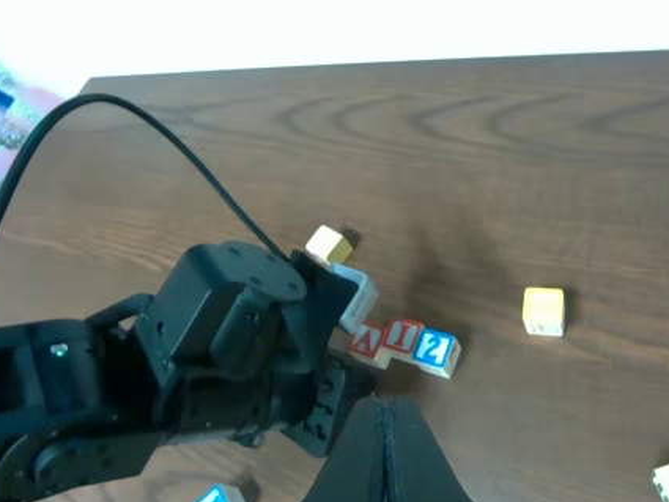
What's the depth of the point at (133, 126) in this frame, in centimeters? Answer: About 84.6 centimeters from the camera.
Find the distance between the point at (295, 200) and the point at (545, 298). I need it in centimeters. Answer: It comes to 32.1 centimeters.
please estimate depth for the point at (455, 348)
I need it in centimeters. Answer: About 42.5 centimeters.
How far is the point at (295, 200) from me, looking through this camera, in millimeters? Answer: I'd estimate 617 millimeters.
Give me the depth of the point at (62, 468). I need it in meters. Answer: I'd say 0.240 meters.
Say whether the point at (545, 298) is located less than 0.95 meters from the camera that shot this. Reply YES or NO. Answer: YES
